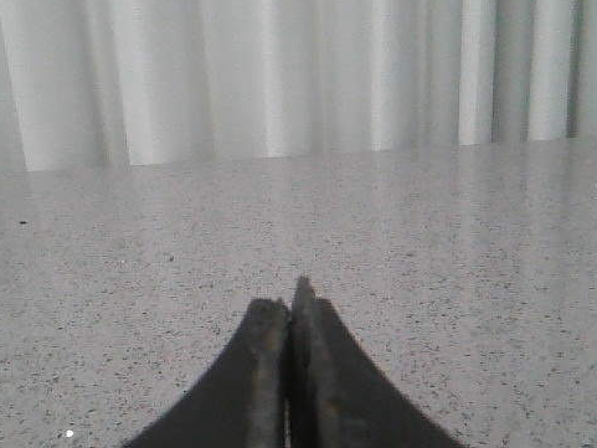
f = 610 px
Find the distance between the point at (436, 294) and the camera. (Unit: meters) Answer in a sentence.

In camera coordinates, the point at (436, 294) has a depth of 0.377 meters.

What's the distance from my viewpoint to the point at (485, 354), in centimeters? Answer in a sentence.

From the lens, the point at (485, 354) is about 31.2 centimeters away.

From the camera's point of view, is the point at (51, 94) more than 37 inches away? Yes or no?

No.

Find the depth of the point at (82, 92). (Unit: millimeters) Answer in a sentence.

The point at (82, 92) sits 748 millimeters from the camera.

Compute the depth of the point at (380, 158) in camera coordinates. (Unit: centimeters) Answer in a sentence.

The range from the camera to the point at (380, 158) is 71.3 centimeters.

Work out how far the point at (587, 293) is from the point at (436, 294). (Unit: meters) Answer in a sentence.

The point at (436, 294) lies at a distance from the point at (587, 293) of about 0.088 meters.

